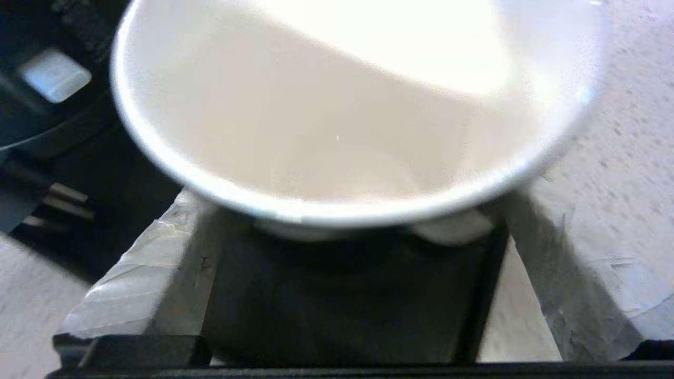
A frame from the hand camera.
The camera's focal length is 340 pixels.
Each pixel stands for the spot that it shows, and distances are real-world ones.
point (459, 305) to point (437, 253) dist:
0.022m
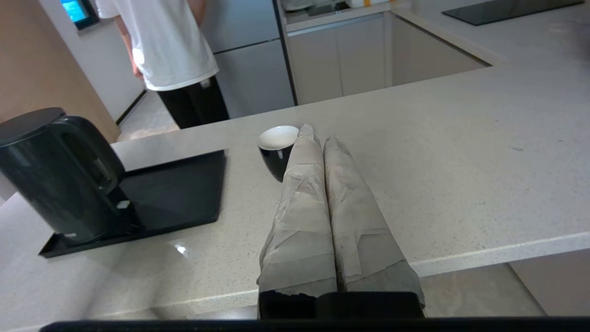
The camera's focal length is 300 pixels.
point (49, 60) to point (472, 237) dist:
3.070m
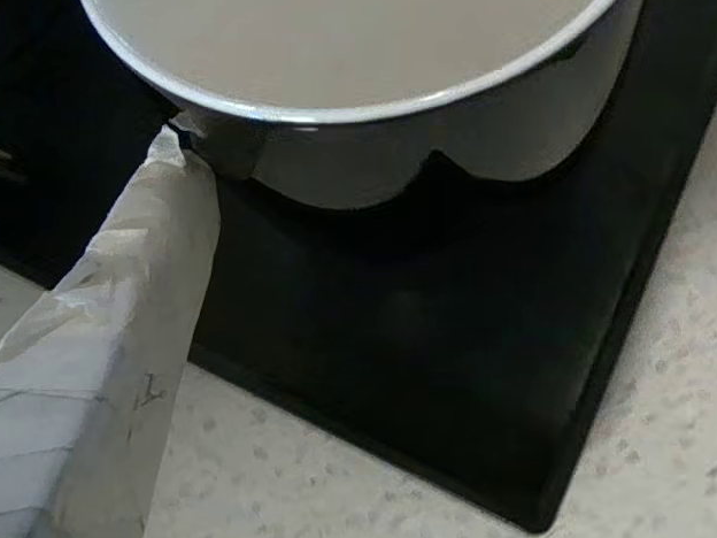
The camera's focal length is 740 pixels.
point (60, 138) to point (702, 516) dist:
0.197m
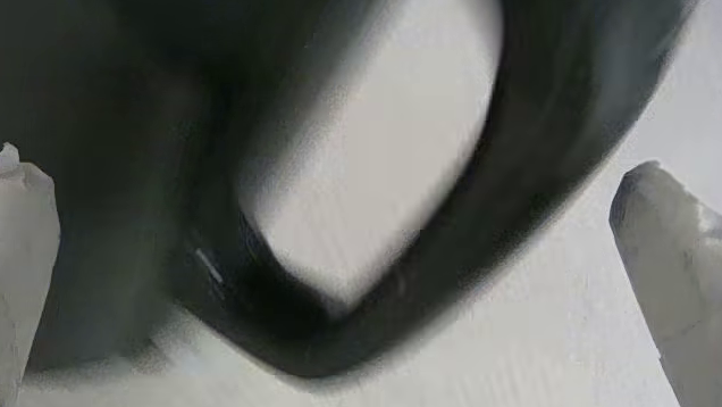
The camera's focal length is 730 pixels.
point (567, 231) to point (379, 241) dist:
0.126m
